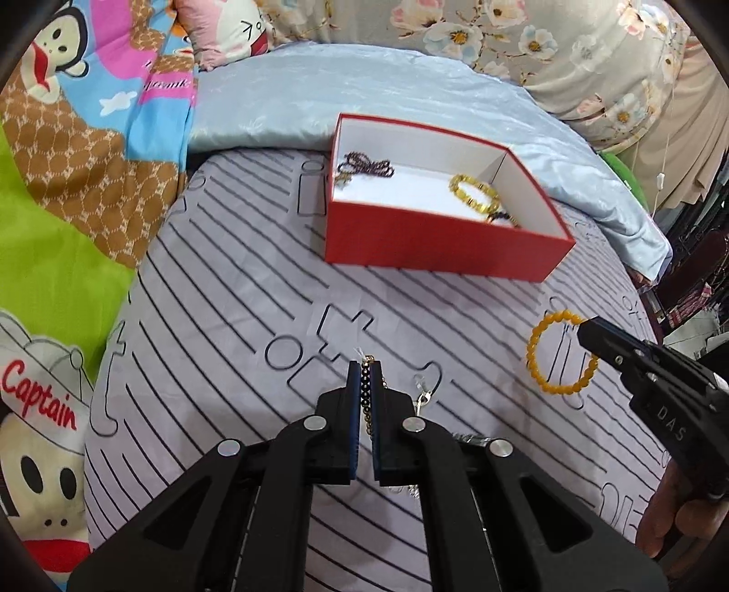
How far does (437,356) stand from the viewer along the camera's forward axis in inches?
7.81

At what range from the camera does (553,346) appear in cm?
21.7

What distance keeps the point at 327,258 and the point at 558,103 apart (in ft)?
4.152

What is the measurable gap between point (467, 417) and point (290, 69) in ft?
2.349

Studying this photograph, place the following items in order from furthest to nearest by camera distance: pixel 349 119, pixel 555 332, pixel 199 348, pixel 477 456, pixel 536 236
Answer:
pixel 349 119 → pixel 555 332 → pixel 536 236 → pixel 199 348 → pixel 477 456

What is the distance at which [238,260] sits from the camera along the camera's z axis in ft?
0.712

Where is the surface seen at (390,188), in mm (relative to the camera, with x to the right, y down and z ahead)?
(29, -122, 303)

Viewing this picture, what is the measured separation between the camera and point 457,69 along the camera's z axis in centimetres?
72.5

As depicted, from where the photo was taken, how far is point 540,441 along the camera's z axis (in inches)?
6.64

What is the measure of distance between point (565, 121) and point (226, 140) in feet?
4.277

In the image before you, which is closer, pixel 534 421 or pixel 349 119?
pixel 534 421

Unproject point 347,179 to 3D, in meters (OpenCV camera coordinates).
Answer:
(-0.018, -0.128, 0.290)

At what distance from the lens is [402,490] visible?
14.4 cm

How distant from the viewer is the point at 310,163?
313mm

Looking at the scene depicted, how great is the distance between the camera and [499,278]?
0.251m

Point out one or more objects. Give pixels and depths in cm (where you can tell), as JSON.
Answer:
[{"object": "orange bead bracelet", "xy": [561, 353]}, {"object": "dark purple bead strand", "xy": [367, 163]}, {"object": "yellow bead bracelet", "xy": [474, 191]}, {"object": "gold chain bracelet", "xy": [367, 401]}, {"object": "red box", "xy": [438, 248], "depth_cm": 21.7}]

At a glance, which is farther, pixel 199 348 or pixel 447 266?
pixel 447 266

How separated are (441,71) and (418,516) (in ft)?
3.568
